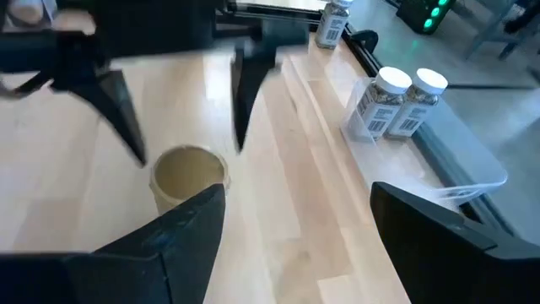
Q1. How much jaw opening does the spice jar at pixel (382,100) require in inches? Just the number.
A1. 2.1

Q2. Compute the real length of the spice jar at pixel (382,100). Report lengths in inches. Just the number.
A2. 3.3

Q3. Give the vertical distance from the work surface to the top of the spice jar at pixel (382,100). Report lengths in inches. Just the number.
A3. 4.4

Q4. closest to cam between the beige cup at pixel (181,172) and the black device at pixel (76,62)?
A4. black device

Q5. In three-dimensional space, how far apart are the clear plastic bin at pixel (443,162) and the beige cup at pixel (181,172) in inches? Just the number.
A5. 14.9

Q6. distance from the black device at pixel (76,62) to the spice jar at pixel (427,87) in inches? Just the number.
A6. 15.5

